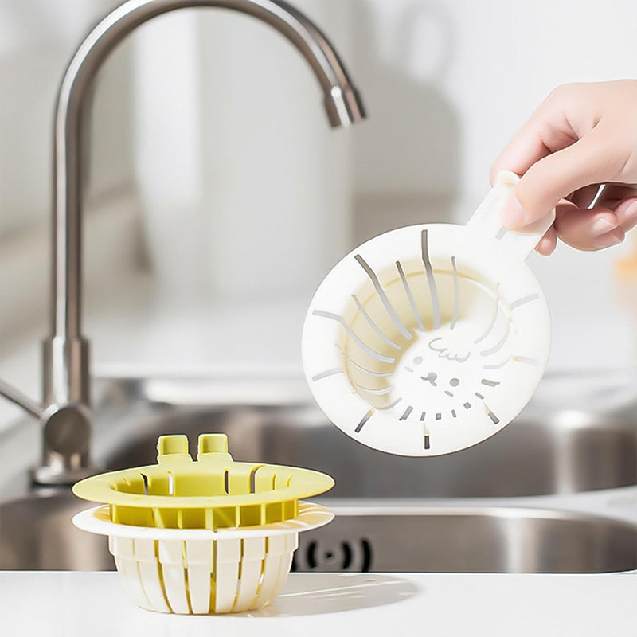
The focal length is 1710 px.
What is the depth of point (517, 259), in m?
0.768
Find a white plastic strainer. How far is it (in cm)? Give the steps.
Position in the image: (431, 332)
Edge pixels: (338, 425), (552, 212)
Size in the image = sqrt((552 - 338)^2 + (425 - 212)^2) = 302 px
Real size: about 13.6 cm
Distance from the camera = focal length * real size / size in the image = 1710 * 13.6 / 302 = 77.0 cm
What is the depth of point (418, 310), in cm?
79.1
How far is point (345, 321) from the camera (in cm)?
76.8
